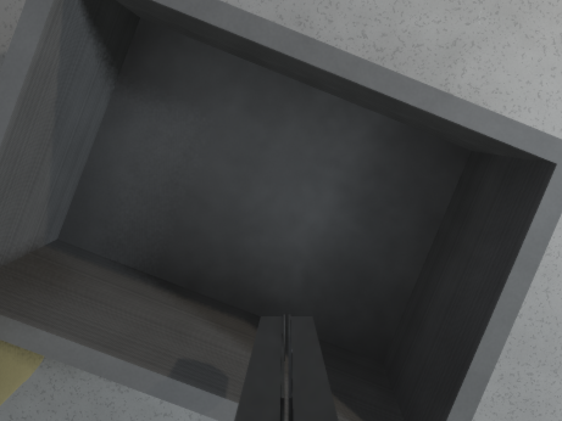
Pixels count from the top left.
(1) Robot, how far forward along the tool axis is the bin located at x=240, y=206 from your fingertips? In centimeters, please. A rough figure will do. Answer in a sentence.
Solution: Only counting the approach direction, the bin located at x=240, y=206 is forward of the fingertip plane by 6 centimeters.
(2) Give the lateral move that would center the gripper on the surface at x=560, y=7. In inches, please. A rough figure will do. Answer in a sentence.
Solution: Centering the tool tip on the surface at x=560, y=7 calls for a sideways translation of 4 inches right.
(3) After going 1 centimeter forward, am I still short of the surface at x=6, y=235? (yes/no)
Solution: yes
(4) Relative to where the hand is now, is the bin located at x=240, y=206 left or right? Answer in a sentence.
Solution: Compared with the jaws, the bin located at x=240, y=206 is off to the left.
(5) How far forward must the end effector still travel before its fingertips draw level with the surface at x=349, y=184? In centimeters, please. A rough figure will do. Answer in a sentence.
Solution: Depth-wise, along the approach, the surface at x=349, y=184 lies in front of the fingers by 6 centimeters.
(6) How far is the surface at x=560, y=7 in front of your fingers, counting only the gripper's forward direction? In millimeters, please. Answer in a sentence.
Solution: The approach-axis offset between the TCP and the surface at x=560, y=7 is 63 millimeters.
